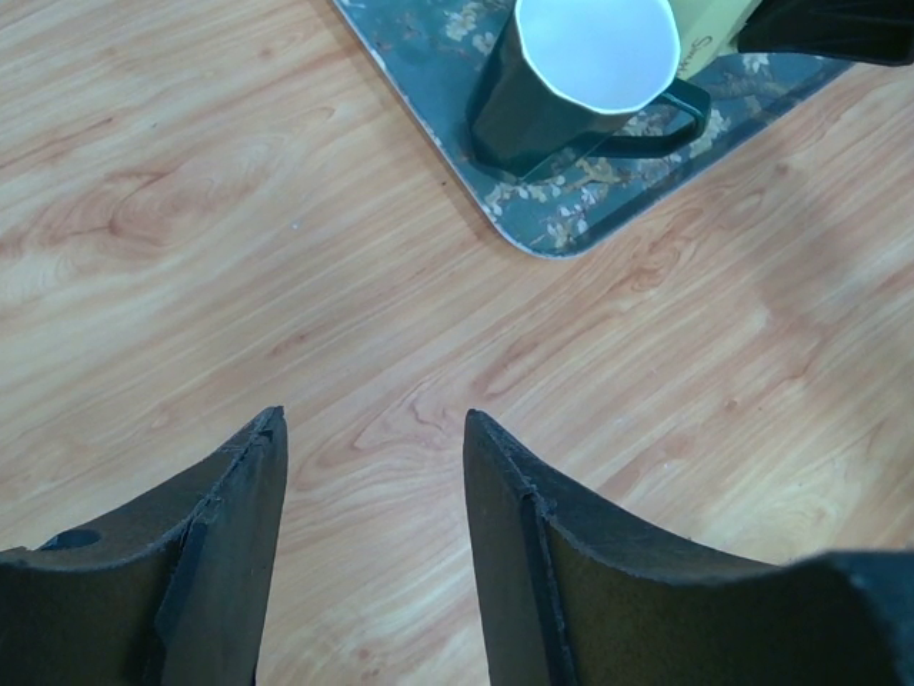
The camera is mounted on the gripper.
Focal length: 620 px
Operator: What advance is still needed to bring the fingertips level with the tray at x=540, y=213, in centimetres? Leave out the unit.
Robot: 23.1
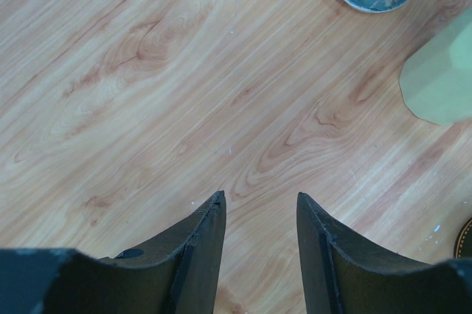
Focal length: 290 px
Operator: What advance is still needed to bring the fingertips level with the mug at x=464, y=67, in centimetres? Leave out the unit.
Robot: 11.0
